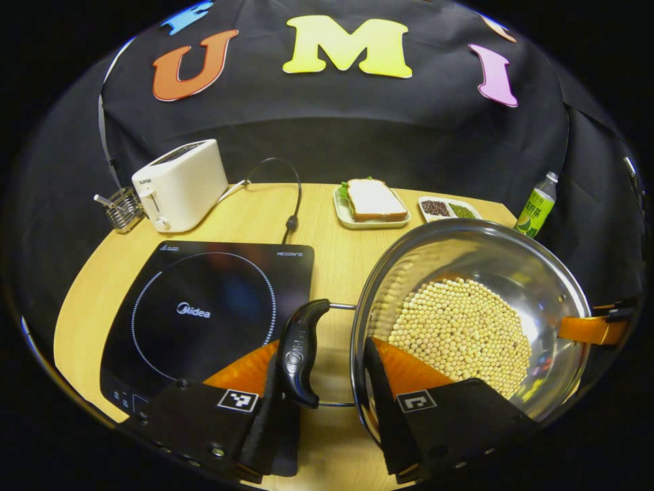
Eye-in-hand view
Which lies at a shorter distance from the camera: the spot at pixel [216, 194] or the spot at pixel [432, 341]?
It's the spot at pixel [432, 341].
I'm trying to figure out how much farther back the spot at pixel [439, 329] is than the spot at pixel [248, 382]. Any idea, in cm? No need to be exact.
11 centimetres more distance.
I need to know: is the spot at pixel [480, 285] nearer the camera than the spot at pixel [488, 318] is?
no
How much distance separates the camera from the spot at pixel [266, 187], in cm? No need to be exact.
About 57 centimetres.
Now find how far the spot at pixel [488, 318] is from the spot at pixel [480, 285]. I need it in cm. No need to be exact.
My estimate is 5 centimetres.
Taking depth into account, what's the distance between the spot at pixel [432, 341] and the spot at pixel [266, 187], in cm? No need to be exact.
Somewhere around 56 centimetres.
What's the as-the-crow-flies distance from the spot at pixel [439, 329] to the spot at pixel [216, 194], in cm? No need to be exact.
Best guess: 56 centimetres.
